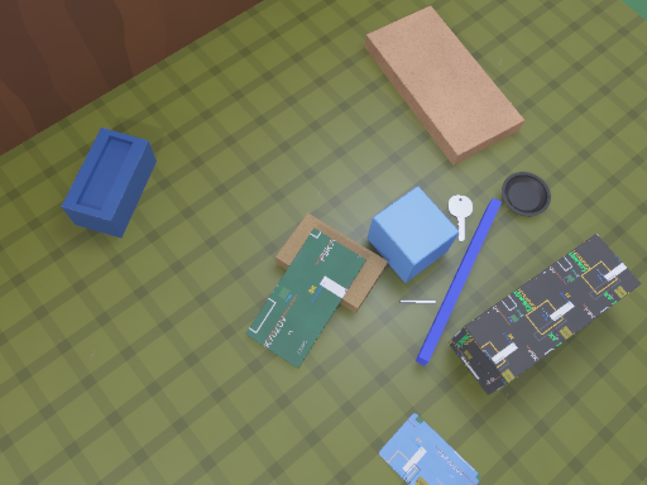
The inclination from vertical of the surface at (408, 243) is 90 degrees.
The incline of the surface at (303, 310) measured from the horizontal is 13 degrees.
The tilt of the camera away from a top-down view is 23 degrees.
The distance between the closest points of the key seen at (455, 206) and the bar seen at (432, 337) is 0.7 cm.
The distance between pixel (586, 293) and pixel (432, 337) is 15.3 cm.
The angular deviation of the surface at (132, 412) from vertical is 90 degrees.
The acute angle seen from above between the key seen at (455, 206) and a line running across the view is 86 degrees.
